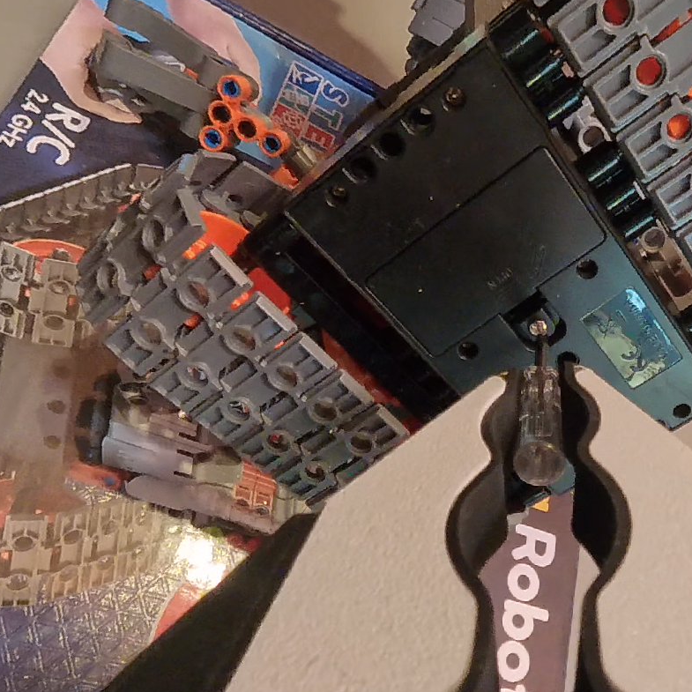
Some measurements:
[request] Looking at this photo, what's the depth of the point at (362, 515)?
(A) 6 cm
(B) 9 cm
[reply] B
[request] Need to know the nearer one: the point at (410, 203) or the point at (126, 80).
(A) the point at (410, 203)
(B) the point at (126, 80)
[reply] A
[request] Let me know the depth of the point at (423, 0).
(A) 41 cm
(B) 29 cm
[reply] B
[request] For this image, is the point at (24, 556) less than 40 cm away from the camera?
(A) No
(B) Yes
[reply] B
[request] I'm wondering how far the point at (423, 0) is from the point at (362, 515).
(A) 13 cm
(B) 24 cm
[reply] B
